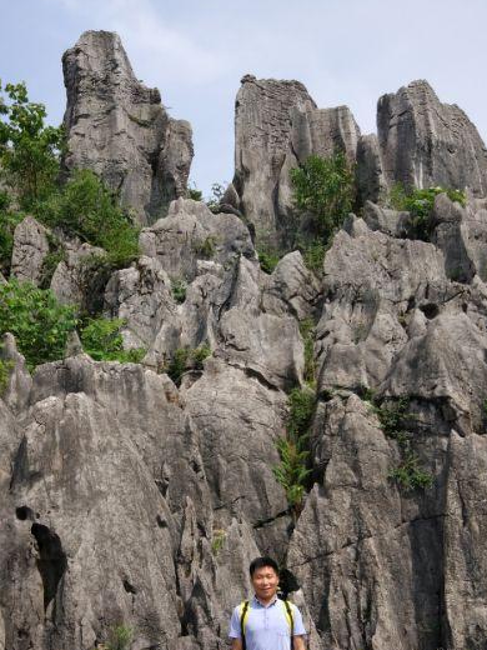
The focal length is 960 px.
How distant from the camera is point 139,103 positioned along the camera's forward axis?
103 ft

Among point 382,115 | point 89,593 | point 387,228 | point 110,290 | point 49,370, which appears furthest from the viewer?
point 382,115

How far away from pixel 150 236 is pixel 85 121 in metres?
9.28

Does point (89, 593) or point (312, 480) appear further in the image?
point (312, 480)

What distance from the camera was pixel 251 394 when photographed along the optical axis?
14.1 m

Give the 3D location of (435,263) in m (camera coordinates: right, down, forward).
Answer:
(4.16, -1.34, 21.32)

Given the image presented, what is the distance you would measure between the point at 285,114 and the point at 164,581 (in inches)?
915

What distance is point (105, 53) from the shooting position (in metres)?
31.7

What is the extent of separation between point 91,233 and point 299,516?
11042 millimetres

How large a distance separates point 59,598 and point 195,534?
237 centimetres

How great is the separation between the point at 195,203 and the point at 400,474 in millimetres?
13015

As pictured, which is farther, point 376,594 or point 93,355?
point 93,355

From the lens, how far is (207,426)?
13365 mm

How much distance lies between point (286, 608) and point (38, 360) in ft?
25.9

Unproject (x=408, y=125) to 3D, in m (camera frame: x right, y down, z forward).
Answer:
(4.74, -5.73, 28.33)

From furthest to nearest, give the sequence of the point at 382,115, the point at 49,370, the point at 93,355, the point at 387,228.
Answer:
the point at 382,115 → the point at 387,228 → the point at 93,355 → the point at 49,370

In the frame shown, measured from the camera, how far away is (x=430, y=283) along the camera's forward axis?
1966cm

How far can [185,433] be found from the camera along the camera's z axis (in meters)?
11.6

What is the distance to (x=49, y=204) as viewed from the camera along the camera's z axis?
2182 centimetres

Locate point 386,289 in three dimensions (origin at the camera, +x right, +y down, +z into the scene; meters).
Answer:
(2.90, -0.72, 19.87)

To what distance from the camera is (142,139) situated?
30.3 metres

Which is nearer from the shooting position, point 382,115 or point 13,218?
point 13,218

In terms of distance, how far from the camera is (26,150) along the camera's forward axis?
24.9 metres
